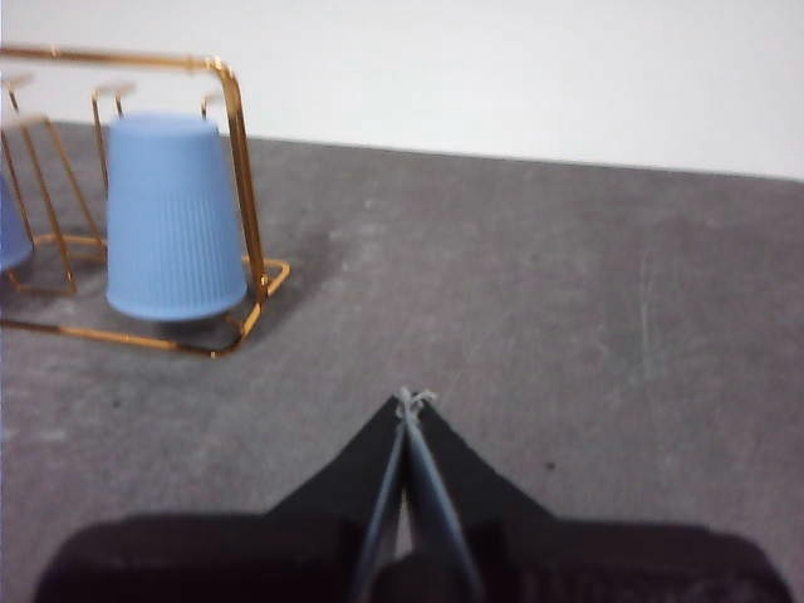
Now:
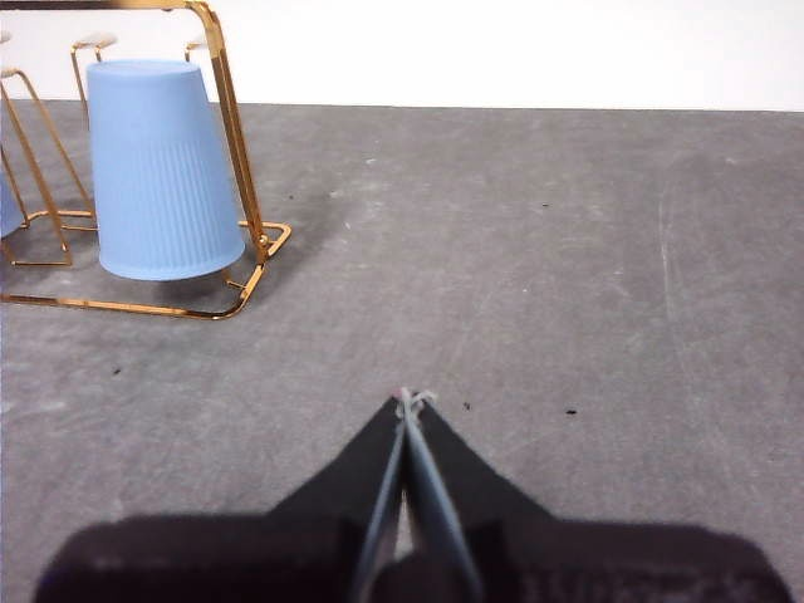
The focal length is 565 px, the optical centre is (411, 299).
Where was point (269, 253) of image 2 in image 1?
[268, 291]
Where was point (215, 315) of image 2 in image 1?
[213, 351]
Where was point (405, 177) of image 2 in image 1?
[401, 222]
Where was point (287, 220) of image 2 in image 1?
[286, 258]
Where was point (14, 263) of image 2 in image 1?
[19, 289]
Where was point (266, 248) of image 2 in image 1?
[266, 286]
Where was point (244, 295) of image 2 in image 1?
[242, 333]
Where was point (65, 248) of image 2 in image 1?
[70, 276]
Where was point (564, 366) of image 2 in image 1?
[546, 420]
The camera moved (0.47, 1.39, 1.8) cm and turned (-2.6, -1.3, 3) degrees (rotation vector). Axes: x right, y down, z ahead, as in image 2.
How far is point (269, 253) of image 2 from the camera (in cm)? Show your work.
In image 1: (268, 291)
Lens distortion: small
Without the rotation = (268, 291) rotated by (2.6, 1.3, -3) degrees = (280, 273)
Disparity in y = 273 - 253 = 20 px
Pixels from centre = 273 - 299 = -26 px
Depth = (focal length × move down - pixels from centre × move ahead) / disparity = (565 × 1.39 - (-26) × 1.8) / 20 = (785.35 - (-46.8)) / 20 = 832.15 / 20 = 41.6 cm
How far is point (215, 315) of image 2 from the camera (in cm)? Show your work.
In image 1: (213, 351)
Lens distortion: small
Without the rotation = (213, 351) rotated by (2.6, 1.3, -3) degrees = (230, 335)
Disparity in y = 335 - 315 = 20 px
Pixels from centre = 335 - 299 = 36 px
Depth = (focal length × move down - pixels from centre × move ahead) / disparity = (565 × 1.39 - 36 × 1.8) / 20 = (785.35 - 64.8) / 20 = 720.55 / 20 = 36.0 cm
